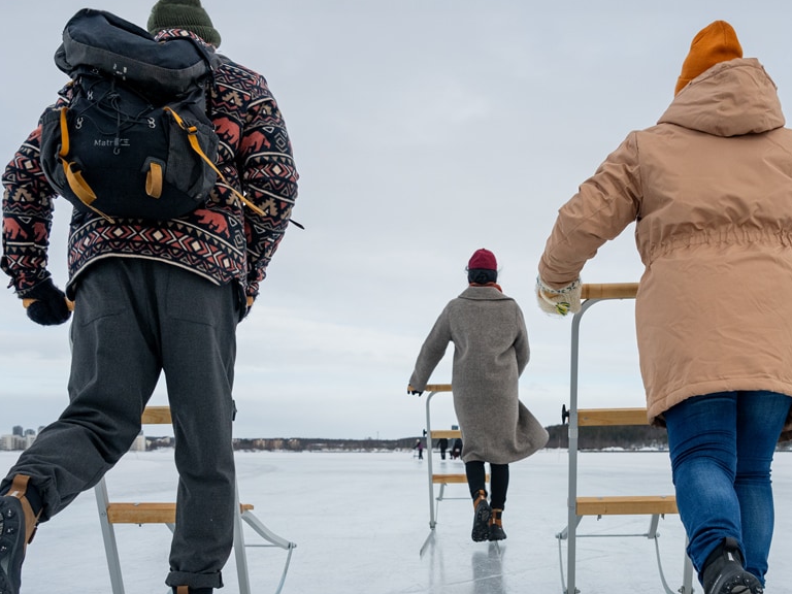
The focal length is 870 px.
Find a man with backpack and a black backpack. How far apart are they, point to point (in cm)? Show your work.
Man with backpack: at (139, 292), depth ≈ 218.1 cm
Black backpack: at (130, 121), depth ≈ 199.8 cm
Difference in the image plane ≈ 37.2 cm
Depth difference = 218.1 - 199.8 = 18.3 cm
Straight-line distance = √(difference in the image plane² + depth difference²) = √(37.2² + 18.3²) = 41.5 cm
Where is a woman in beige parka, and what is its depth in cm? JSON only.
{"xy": [718, 309], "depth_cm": 206.5}
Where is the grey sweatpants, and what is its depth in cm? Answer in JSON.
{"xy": [121, 386], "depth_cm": 215.7}
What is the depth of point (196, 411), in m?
2.23
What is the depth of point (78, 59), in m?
1.98
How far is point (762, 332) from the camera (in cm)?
205.2
